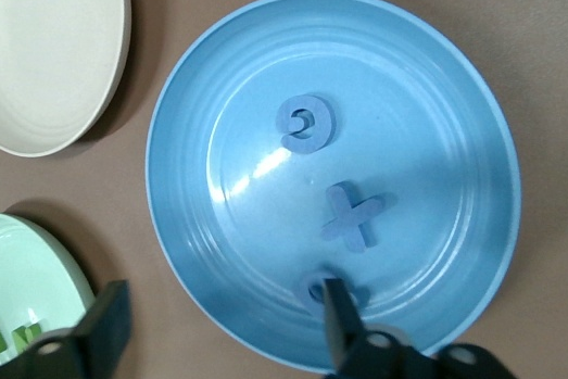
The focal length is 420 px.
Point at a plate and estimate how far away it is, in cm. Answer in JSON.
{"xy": [229, 247], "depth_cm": 25.8}
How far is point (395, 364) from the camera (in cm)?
10.1
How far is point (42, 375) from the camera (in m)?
0.096
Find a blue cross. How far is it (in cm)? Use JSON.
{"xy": [351, 217], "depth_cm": 21.5}
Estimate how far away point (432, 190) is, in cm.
20.0
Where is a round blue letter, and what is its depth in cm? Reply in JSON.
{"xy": [307, 125], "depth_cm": 22.6}
